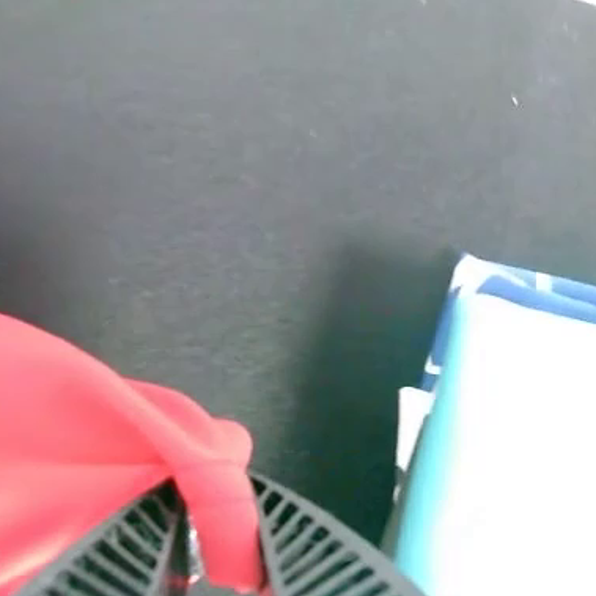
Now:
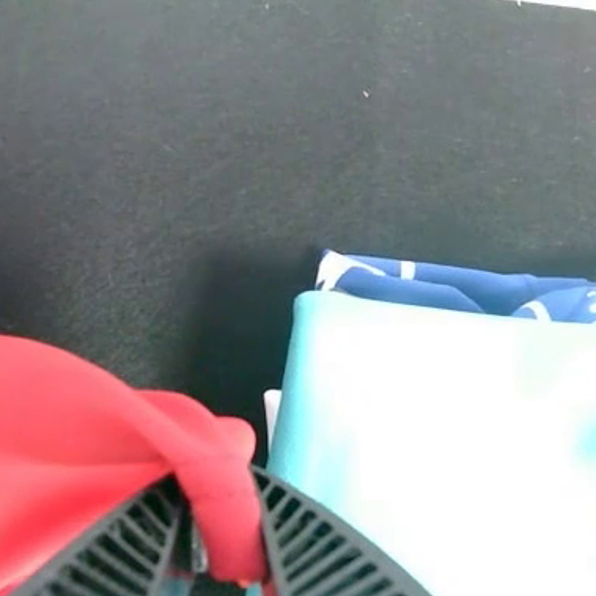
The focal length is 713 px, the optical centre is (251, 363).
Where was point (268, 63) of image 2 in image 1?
[419, 59]
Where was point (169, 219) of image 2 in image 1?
[308, 205]
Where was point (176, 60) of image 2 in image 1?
[329, 47]
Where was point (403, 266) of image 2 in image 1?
[538, 278]
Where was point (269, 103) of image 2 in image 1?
[418, 99]
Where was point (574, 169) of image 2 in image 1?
out of view
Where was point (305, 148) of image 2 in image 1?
[450, 149]
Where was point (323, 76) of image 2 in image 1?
[473, 78]
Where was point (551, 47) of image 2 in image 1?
out of view
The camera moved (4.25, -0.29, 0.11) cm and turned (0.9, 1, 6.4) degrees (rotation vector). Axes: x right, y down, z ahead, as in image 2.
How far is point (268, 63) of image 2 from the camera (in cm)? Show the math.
Match in image 1: (419, 59)
Lens distortion: small
Without the rotation = (419, 59) rotated by (-0.9, -1, -6.4) degrees = (371, 57)
Disparity in x = 371 - 268 = 103 px
Pixels from centre = 371 - 251 = 120 px
Depth = (focal length * move right - pixels from centre * move ahead) / disparity = (713 * 4.25 - 120 * 0.11) / 103 = (3030.25 - 13.2) / 103 = 3017.05 / 103 = 29.3 cm
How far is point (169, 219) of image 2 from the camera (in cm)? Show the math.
Match in image 1: (308, 205)
Lens distortion: small
Without the rotation = (308, 205) rotated by (-0.9, -1, -6.4) degrees = (278, 212)
Disparity in x = 278 - 169 = 109 px
Pixels from centre = 278 - 251 = 27 px
Depth = (focal length * move right - pixels from centre * move ahead) / disparity = (713 * 4.25 - 27 * 0.11) / 109 = (3030.25 - 2.97) / 109 = 3027.28 / 109 = 27.8 cm
